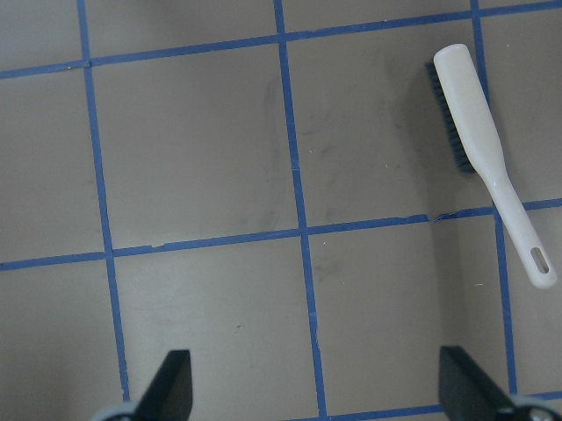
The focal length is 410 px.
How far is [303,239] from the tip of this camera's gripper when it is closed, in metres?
0.345

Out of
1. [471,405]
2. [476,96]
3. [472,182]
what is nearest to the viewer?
[471,405]

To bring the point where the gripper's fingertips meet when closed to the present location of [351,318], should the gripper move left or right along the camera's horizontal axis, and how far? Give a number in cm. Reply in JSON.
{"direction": "right", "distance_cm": 7.4}

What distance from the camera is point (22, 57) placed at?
1.650 ft

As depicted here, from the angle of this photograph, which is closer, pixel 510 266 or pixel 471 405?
pixel 471 405

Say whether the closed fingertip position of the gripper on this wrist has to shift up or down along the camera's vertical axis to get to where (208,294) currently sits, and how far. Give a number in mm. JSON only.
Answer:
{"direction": "down", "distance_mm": 45}

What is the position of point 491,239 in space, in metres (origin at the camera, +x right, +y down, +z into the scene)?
(0.256, 0.033, 0.498)

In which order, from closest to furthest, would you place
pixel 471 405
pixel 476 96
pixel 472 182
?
pixel 471 405, pixel 476 96, pixel 472 182

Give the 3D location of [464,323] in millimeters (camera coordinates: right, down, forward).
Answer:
(225, 138, 503)

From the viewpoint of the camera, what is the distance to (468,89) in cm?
44.4

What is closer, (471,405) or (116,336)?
(471,405)

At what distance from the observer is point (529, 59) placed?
1.602 ft

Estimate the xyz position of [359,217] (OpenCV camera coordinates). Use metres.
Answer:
(0.095, 0.006, 0.501)

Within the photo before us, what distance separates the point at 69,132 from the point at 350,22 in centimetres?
37.1

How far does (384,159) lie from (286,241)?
15.6 cm

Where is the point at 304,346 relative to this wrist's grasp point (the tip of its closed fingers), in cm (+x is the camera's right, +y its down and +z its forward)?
(1.5, 11.1, 34.9)

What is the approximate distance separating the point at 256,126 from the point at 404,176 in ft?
0.625

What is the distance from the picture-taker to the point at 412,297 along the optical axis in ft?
1.652

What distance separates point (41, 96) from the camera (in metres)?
0.504

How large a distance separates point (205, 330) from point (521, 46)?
520 mm

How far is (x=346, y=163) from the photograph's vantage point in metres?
0.499

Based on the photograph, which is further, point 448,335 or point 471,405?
point 448,335

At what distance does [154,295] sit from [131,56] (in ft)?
0.975

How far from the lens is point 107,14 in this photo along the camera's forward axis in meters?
0.499

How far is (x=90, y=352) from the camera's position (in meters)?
0.515

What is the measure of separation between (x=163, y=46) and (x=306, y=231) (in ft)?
0.944

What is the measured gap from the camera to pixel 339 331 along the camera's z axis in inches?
19.98
